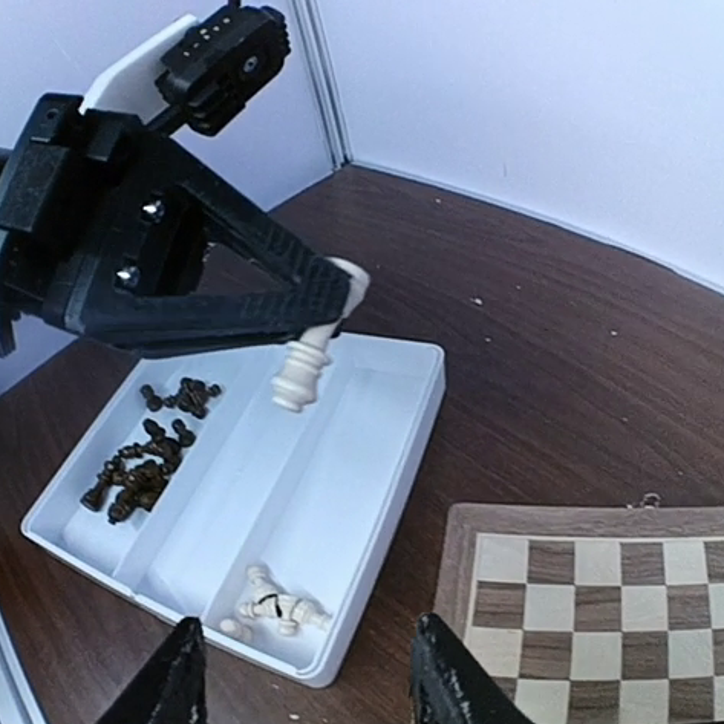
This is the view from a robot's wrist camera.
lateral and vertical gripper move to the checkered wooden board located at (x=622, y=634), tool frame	right: 7.2 inches; down: 5.9 inches
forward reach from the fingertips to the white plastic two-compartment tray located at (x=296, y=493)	9.9 inches
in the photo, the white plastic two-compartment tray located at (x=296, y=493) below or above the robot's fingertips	above
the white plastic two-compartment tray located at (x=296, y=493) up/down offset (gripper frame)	down: 6.2 inches
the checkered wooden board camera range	9.1 inches
